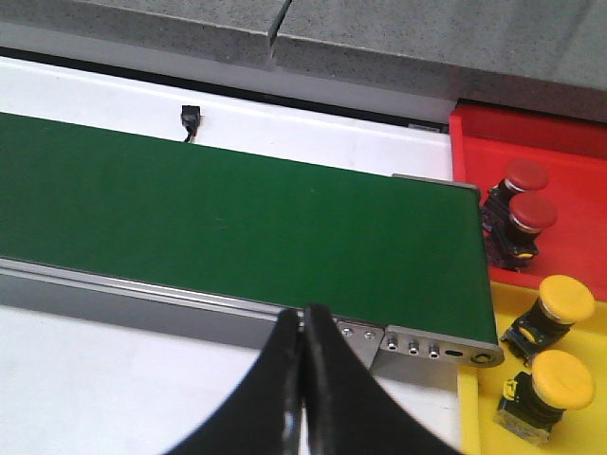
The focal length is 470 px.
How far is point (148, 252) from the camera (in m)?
0.340
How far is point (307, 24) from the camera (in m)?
0.531
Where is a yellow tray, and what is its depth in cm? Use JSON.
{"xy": [580, 433], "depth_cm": 34.5}
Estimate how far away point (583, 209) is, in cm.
49.7
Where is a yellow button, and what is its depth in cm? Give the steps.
Location: (563, 384)
Edges: (532, 379), (592, 379)
Span in the image = 592 − 532 = 60 px
True span ≈ 3.6 cm
Distance = focal length × true span / span in the image = 470 × 3.6 / 60 = 28.2 cm
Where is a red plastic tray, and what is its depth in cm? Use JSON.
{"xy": [489, 136], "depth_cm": 56.1}
